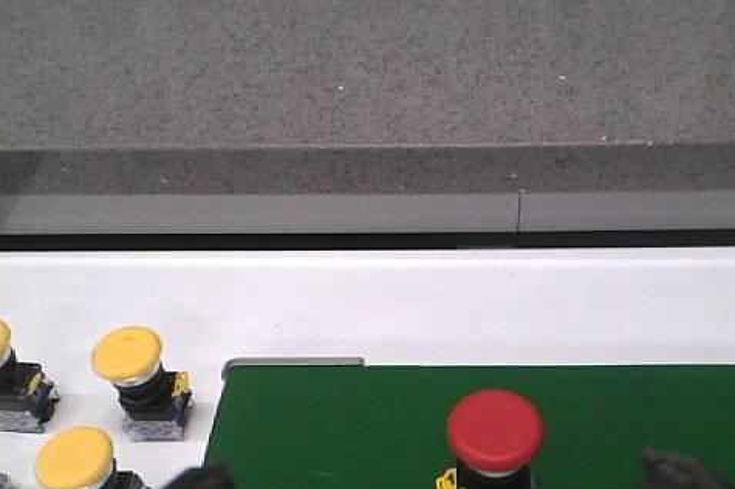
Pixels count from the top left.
Question: Turned a quarter turn clockwise, would the red button @ <495, 426> sit above the green conveyor belt @ <336, 452> in the picture?
Answer: No

Question: If the image were flipped left-to-right, on which side of the green conveyor belt @ <336, 452> would the red button @ <495, 426> be, right or left?
Answer: Left

